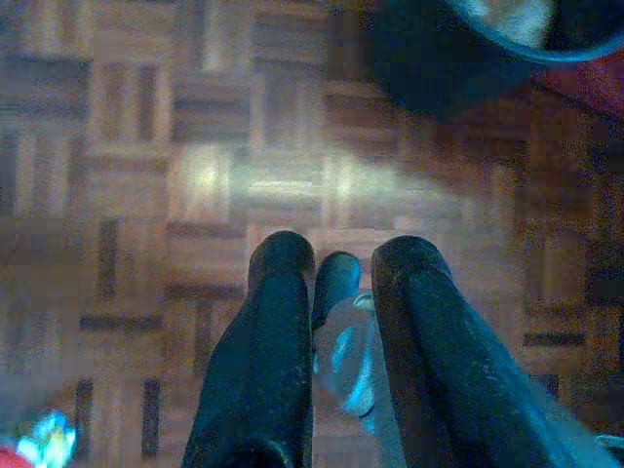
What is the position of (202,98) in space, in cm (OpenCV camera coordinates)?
(-17.0, -21.0, 59.9)

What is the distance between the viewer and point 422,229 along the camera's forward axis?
2.094 ft

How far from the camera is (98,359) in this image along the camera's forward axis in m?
0.577

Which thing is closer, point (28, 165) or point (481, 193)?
point (28, 165)

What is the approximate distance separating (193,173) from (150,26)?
0.230 metres

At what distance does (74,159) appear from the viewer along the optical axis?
57.5 cm

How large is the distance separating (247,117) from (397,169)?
0.816ft

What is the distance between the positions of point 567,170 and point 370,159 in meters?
0.352

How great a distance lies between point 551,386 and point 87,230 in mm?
783

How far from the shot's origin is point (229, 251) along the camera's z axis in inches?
23.60

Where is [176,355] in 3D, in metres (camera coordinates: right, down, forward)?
(-0.204, 0.175, 0.589)

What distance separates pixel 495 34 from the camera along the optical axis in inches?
14.91

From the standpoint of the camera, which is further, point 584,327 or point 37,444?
point 584,327

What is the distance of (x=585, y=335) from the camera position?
2.221ft

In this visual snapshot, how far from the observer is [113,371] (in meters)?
0.580

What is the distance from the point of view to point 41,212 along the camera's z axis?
1.865ft

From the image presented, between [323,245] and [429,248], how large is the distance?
1.730 ft

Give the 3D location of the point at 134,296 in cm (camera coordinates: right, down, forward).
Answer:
(-26.5, 8.8, 58.3)

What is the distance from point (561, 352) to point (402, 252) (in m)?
0.730

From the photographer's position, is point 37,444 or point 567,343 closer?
point 37,444

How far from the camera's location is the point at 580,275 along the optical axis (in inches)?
26.64
